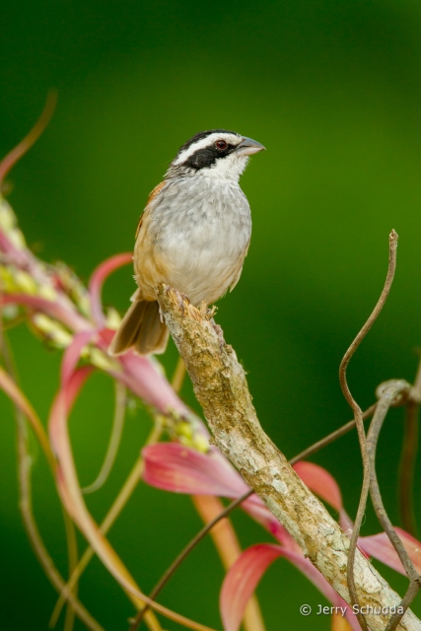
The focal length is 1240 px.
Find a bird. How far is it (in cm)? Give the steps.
Location: (189, 236)
Opposite edges: (138, 352), (233, 131)
Apparent span = √((233 − 138)² + (352 − 131)²) = 241 px
Real span ≈ 13.3 cm
Depth = focal length × real span ÷ apparent span = 1240 × 13.3 ÷ 241 = 68.4 cm
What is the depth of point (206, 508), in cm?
53.3
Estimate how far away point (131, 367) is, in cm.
54.6
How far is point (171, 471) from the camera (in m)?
0.483
